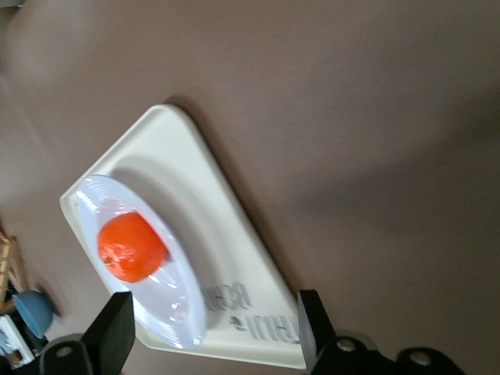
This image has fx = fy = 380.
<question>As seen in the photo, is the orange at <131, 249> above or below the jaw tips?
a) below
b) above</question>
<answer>b) above</answer>
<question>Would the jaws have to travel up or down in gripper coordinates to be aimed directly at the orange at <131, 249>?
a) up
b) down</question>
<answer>b) down</answer>
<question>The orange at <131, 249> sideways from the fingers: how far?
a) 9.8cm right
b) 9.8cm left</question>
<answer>b) 9.8cm left</answer>
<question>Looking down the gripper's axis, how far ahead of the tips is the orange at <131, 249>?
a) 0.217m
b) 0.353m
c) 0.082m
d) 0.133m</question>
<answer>a) 0.217m</answer>
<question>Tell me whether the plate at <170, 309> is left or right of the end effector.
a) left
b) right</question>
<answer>a) left</answer>
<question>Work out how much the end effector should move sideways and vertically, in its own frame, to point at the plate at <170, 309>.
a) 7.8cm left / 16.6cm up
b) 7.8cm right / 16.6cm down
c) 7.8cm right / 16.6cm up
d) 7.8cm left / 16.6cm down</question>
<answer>d) 7.8cm left / 16.6cm down</answer>
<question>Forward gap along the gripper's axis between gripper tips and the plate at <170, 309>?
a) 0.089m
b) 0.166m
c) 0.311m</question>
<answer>c) 0.311m</answer>
